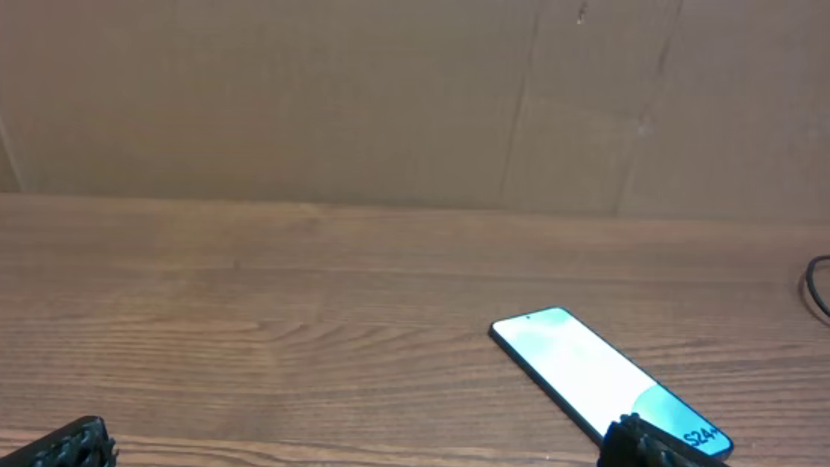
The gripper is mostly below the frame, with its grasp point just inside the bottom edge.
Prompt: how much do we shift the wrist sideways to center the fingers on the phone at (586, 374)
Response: 16.9 centimeters right

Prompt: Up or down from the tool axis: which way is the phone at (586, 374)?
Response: down

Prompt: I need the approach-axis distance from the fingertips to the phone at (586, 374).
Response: 20.8 centimeters

